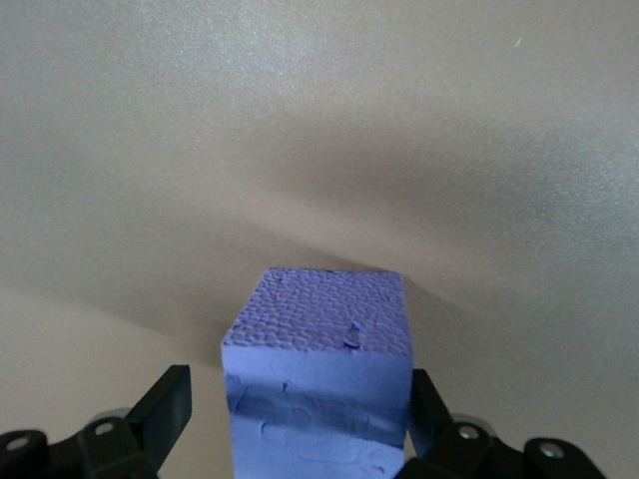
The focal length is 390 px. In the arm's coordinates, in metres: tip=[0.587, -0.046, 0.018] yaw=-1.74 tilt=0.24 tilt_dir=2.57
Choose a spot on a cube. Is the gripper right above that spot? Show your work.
Cube: pixel (319, 329)
Going straight down, the gripper lands at: (298, 389)
Gap right in the image ≈ 0.012 m
Gap up in the image ≈ 0.043 m
Image right, in the arm's axes = (cos(yaw), sin(yaw)) = (cos(-1.74), sin(-1.74)) = (-0.168, -0.986)
Image up, in the arm's axes = (-sin(yaw), cos(yaw)) = (0.986, -0.168)
Move = gap right × image right + gap up × image up = 0.012 × (-0.168, -0.986) + 0.043 × (0.986, -0.168) = (0.040, -0.019) m
New position = tip + move = (0.587, -0.046) + (0.040, -0.019) = (0.627, -0.065) m
Distance to move = √(0.040² + (-0.019)²) = 0.044 m
Lined up (within 0.02 m)? 0.044 ≥ 0.02, so no
